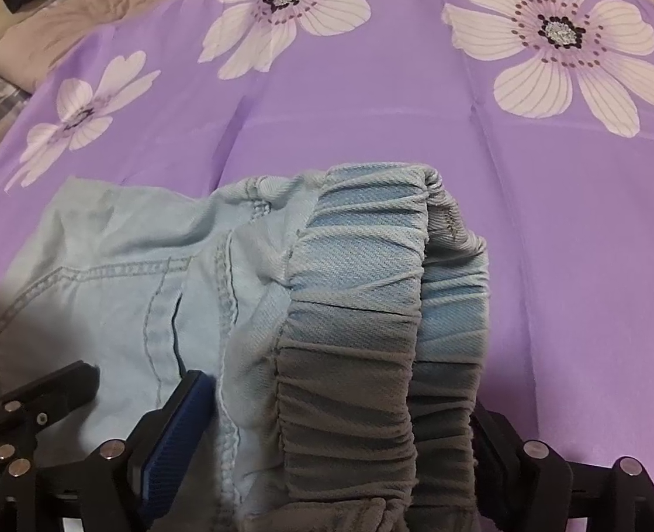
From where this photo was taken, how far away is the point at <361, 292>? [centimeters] 7.6 cm
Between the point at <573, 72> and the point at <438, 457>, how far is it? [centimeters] 30.7 cm
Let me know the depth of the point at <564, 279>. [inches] 5.2 in
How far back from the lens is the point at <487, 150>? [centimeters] 18.6 cm
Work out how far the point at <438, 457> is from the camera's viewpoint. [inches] 3.0 in
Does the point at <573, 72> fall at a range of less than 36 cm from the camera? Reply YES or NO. YES
